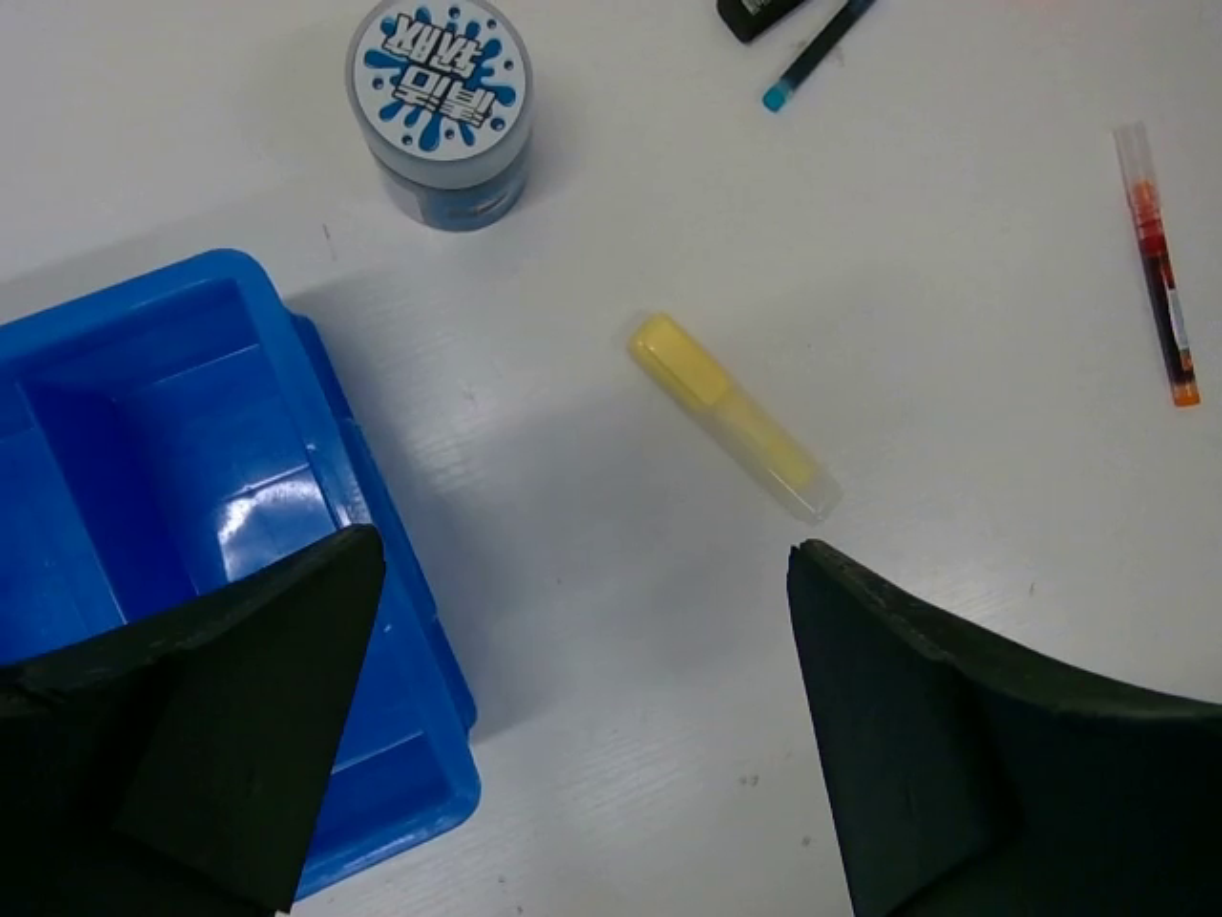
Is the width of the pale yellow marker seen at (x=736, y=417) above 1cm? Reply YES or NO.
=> YES
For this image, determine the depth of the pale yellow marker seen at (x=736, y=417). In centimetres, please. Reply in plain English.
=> From the viewpoint of this photo, the pale yellow marker seen at (x=736, y=417) is 32.6cm away.
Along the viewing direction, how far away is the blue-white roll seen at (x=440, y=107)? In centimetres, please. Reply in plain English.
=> From where the picture was taken, the blue-white roll seen at (x=440, y=107) is about 25.3cm away.
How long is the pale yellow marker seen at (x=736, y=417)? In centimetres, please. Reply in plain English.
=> The span of the pale yellow marker seen at (x=736, y=417) along its longest direction is 11.9cm.
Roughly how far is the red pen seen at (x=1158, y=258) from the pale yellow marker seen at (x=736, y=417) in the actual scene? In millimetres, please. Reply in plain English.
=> The real-world distance between the red pen seen at (x=1158, y=258) and the pale yellow marker seen at (x=736, y=417) is approximately 230mm.
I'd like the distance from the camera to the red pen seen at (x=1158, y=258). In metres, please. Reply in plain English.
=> Along the camera's viewing axis, the red pen seen at (x=1158, y=258) is 0.362m out.
